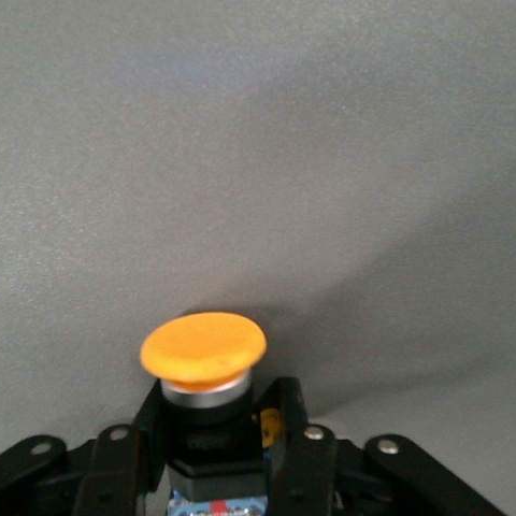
- the orange-yellow-capped button_width (centimetres): 4
- viewer distance to the orange-yellow-capped button (centimetres): 13
